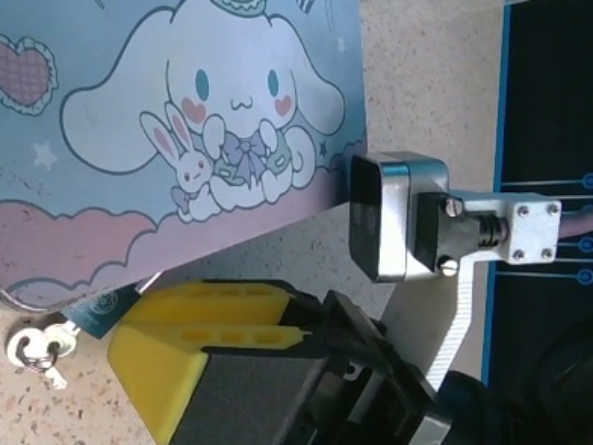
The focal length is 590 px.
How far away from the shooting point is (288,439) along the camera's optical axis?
18.3 centimetres

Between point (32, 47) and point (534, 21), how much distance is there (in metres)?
0.782

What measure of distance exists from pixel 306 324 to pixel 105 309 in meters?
0.075

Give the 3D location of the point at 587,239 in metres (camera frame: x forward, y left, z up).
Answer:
(0.713, -0.332, -0.021)

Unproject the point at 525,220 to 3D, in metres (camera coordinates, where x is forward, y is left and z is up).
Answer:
(0.193, -0.071, 0.000)

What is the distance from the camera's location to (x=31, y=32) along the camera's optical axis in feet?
0.389

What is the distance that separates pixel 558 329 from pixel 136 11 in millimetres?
687

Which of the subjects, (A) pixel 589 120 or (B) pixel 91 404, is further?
(A) pixel 589 120

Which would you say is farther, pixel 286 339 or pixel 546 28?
pixel 546 28

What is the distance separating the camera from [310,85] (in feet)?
0.686

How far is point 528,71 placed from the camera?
78.0 centimetres

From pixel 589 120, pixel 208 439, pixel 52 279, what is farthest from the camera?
pixel 589 120

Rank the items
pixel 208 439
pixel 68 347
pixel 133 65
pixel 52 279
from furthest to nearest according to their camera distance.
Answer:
pixel 68 347
pixel 208 439
pixel 133 65
pixel 52 279

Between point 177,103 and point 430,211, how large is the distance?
85 millimetres

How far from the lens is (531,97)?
2.536 feet

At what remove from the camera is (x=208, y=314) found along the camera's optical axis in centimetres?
21.5

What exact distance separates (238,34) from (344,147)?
72 millimetres

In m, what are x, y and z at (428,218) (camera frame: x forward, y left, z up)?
(0.190, -0.041, 0.001)

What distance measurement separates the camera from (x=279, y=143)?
7.58 inches

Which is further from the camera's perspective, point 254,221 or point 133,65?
point 254,221

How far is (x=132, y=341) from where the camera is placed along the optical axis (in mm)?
186

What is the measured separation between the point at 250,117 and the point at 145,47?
0.043 meters

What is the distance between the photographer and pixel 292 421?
0.177 meters
